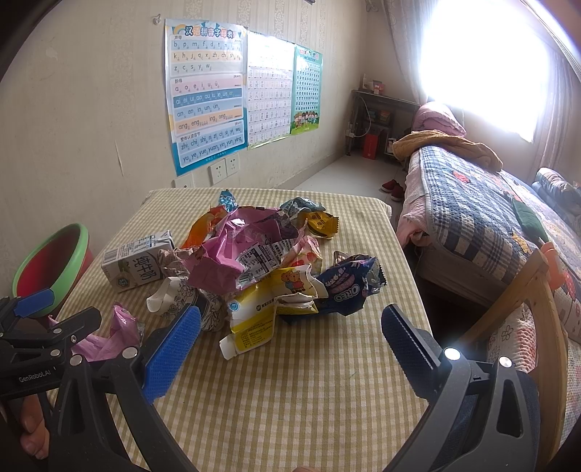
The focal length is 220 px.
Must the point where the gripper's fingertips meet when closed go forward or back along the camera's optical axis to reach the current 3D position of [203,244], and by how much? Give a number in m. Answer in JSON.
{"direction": "forward", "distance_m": 0.044}

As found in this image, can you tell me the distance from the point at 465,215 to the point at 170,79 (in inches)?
34.77

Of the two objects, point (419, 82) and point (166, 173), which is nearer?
point (166, 173)

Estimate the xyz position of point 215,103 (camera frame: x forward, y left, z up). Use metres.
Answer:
(0.691, 0.289, 0.538)

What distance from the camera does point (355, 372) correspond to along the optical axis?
0.192 meters

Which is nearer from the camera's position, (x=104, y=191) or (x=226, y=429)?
(x=226, y=429)

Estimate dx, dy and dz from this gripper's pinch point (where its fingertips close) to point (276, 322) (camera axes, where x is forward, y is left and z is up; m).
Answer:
(0.110, 0.017, -0.051)

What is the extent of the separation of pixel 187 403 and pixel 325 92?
181.4 centimetres

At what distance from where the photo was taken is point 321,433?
0.145m

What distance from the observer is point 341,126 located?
6.189ft

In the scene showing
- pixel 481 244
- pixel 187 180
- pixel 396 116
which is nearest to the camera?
pixel 481 244

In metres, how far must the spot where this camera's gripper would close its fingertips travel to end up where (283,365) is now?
0.111

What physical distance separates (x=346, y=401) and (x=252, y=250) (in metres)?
0.176

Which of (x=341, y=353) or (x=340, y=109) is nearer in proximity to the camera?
(x=341, y=353)

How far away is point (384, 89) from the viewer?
1917 millimetres

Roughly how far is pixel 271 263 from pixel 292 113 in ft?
3.985

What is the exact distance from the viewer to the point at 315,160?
5.476 feet

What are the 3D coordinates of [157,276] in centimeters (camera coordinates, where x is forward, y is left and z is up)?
(26.9, 18.5, -4.4)

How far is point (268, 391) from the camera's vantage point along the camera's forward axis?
0.178 metres

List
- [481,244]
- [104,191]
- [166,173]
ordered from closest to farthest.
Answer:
[481,244] < [104,191] < [166,173]

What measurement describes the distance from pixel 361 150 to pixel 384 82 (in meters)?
0.914

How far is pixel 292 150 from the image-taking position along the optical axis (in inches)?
51.86

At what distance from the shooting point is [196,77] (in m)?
0.563

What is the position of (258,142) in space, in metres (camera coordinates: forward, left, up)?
(1.012, 0.161, 0.504)

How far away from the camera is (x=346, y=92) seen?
67.03 inches

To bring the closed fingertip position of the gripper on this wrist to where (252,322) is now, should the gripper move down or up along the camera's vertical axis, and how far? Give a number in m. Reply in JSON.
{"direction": "down", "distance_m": 0.043}

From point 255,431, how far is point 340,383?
0.309 ft
